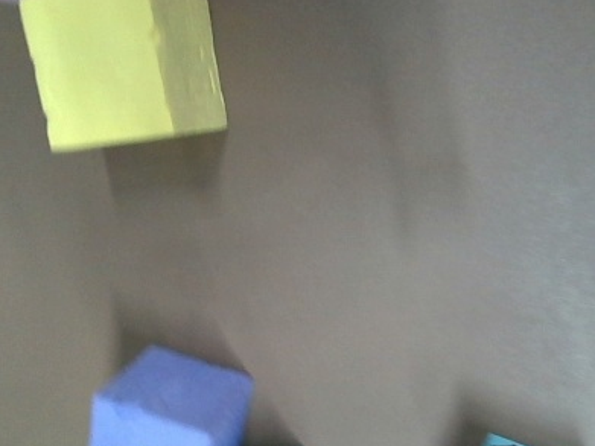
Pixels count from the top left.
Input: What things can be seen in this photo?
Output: A yellow block, a blue-purple block and the corner of a teal object are in view on a grey-brown surface.
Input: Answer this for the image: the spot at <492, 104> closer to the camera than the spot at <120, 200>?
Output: Yep
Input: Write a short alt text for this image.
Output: Colored blocks near the edges of a plain, shadowed grey-brown surface.
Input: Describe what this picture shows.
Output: It is a slightly blurry close view of a plain brownish-grey surface with a yellow block at the top left, a bluish block at the bottom left and a bit of something teal at the bottom edge.
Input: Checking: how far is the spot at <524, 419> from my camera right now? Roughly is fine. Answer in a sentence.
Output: Along the camera's viewing axis, the spot at <524, 419> is 290 millimetres out.
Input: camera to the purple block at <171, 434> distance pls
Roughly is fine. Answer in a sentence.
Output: The camera sees the purple block at <171, 434> at a depth of 277 millimetres.
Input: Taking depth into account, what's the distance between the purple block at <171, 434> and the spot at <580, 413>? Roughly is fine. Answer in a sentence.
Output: Between the purple block at <171, 434> and the spot at <580, 413>, the distance is 201 millimetres.
